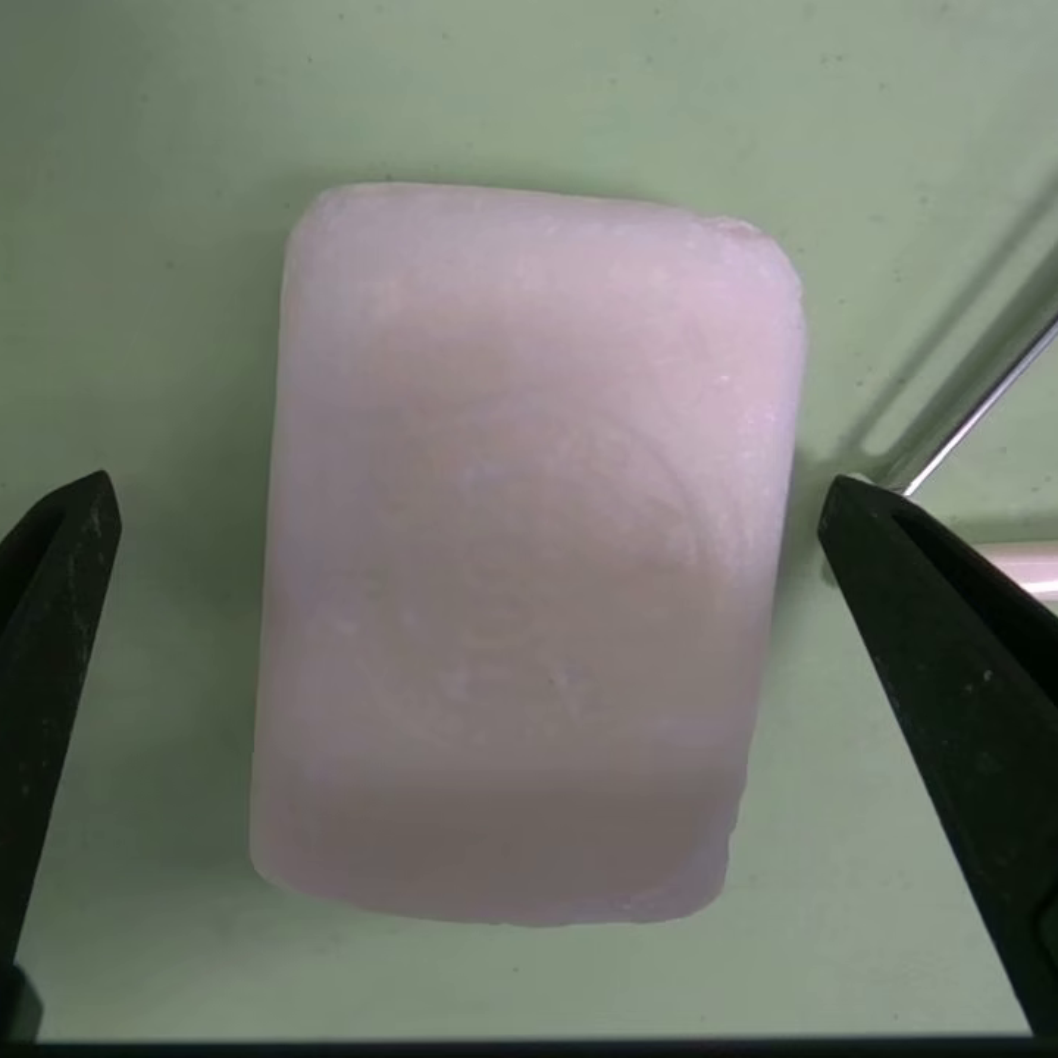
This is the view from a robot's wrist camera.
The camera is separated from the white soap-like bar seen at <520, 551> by 11 cm.
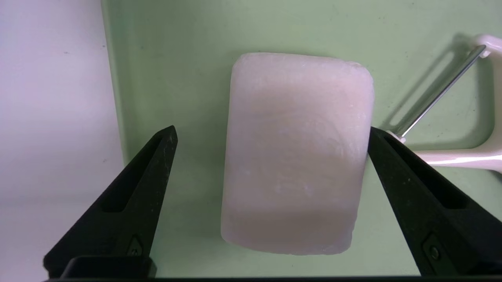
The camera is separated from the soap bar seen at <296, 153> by 10 cm.
